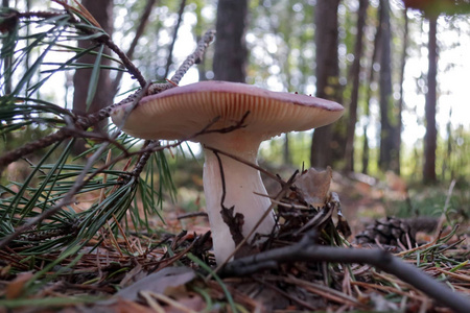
Input: Tell me which of the white mushroom stem at <234, 191> and the pine cone is more distant from the lens.
Output: the pine cone
Input: I want to know how far the mushroom is from the camera.
Output: about 9.3 inches
Input: Which of the spot at <96, 6> or the spot at <243, 198> is the shorter distance from the camera?
Output: the spot at <243, 198>
Input: Checking: how far is the spot at <242, 205> from my camera right now?
Output: about 9.1 inches
Input: How far away does the thin branch at <257, 224> sit from the point where this was shot?
Output: about 8.5 inches
